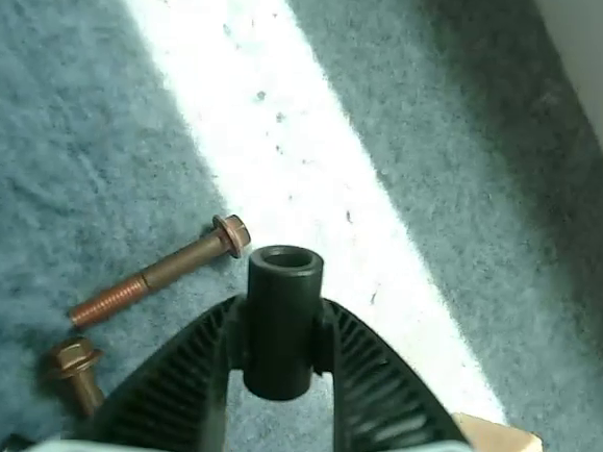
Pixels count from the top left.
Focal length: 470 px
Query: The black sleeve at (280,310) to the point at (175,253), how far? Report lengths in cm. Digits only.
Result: 9.1
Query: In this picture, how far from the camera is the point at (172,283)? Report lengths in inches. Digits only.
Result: 7.7
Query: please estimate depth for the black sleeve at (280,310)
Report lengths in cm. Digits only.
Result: 11.2
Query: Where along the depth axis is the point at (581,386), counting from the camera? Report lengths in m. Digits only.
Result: 0.291
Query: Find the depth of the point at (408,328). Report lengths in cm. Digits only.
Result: 24.3
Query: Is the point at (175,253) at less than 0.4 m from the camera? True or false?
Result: True
